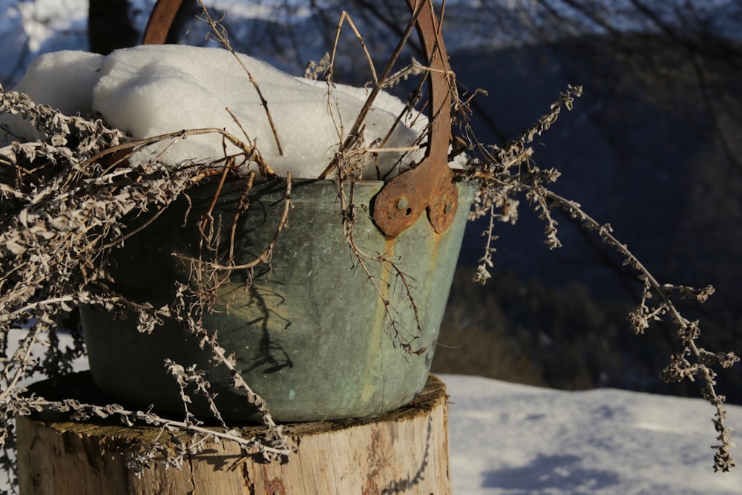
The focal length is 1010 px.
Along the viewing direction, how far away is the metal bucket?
33.1 in
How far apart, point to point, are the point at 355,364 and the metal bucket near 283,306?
3.3 in
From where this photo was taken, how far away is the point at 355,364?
34.4 in
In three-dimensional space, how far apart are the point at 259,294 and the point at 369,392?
5.5 in
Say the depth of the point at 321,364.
34.0 in
